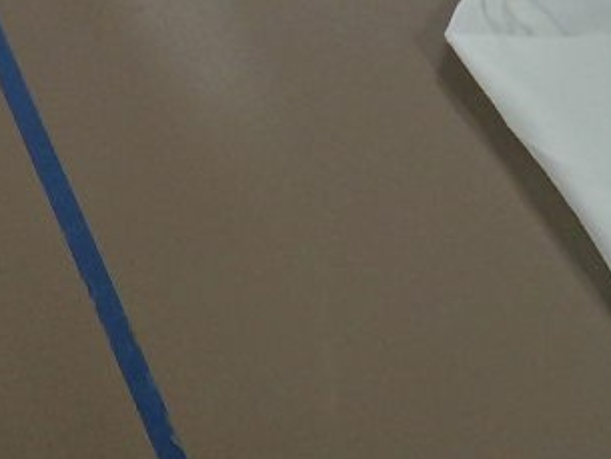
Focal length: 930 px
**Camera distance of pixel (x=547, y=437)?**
about 36.6 centimetres

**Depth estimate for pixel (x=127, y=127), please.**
about 40.2 centimetres

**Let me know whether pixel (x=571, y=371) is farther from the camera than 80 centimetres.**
no

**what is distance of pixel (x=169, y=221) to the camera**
about 39.2 centimetres

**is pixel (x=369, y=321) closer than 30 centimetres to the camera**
no

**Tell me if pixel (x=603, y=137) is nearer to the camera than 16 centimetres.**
no

